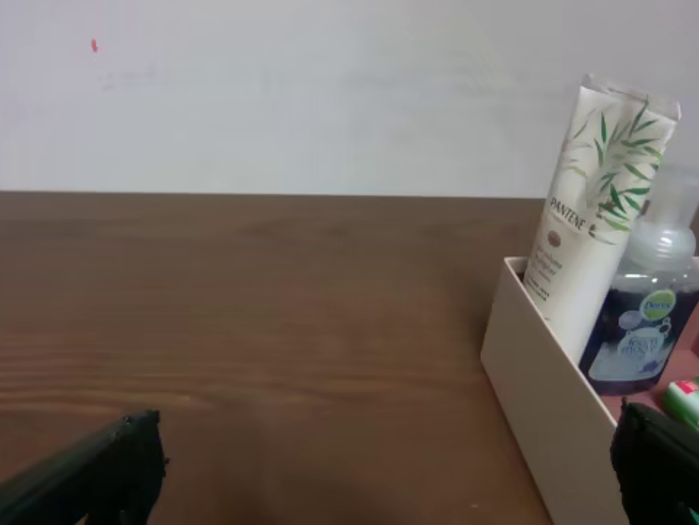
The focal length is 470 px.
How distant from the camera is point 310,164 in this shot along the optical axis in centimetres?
59.9

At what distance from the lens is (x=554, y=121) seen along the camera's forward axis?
23.26 inches

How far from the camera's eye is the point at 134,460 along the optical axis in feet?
0.303

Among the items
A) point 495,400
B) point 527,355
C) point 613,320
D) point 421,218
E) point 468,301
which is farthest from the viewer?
point 421,218

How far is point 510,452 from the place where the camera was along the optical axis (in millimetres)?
291

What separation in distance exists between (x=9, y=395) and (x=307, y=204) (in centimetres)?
35.9

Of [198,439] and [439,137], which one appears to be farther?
[439,137]

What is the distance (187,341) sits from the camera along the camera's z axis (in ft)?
1.219

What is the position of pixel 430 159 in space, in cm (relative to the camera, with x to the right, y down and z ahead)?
(10.5, -13.2, 60.6)

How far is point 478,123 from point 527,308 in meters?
0.378

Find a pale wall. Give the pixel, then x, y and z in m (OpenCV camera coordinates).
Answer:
[274, 88], at (-0.085, -0.200, 0.548)

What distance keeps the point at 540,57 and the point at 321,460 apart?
51.1cm

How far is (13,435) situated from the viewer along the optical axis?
0.968 ft

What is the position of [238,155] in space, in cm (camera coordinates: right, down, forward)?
(-13.5, -13.0, 58.6)

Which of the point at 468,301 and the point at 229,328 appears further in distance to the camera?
the point at 468,301

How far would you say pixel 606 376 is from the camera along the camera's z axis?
1.055ft

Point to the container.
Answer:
(536,381)

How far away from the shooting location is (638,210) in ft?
0.744

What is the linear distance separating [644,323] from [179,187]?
1.719 feet
